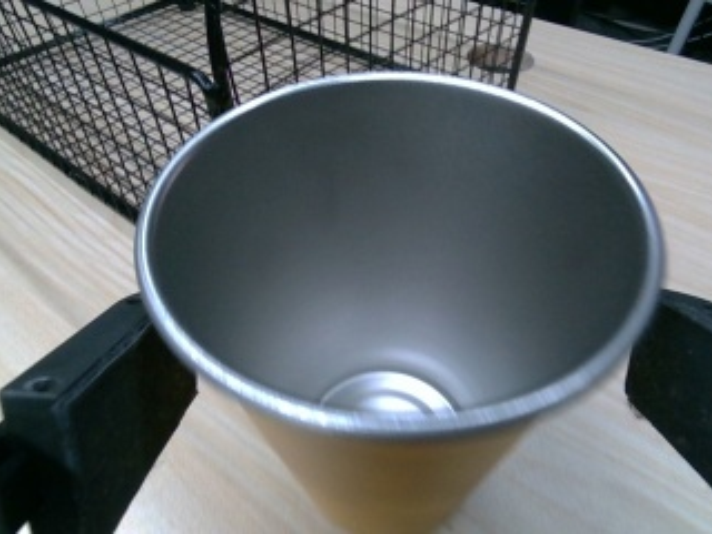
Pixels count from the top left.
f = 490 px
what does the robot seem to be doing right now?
it looks like the gripper is picking up or holding a metal cup.
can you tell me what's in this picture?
a metal cup with a yellowish outside sits between two black gripper fingers, with black wire mesh behind it on a light wood-grain surface.
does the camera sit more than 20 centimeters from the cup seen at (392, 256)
no
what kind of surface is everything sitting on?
it's a light surface with a wood grain look.
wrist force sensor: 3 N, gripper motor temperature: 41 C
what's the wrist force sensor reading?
the wrist force sensor reads 3 N.
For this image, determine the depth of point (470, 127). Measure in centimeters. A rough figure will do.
10
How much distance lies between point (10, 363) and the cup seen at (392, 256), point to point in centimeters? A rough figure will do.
17
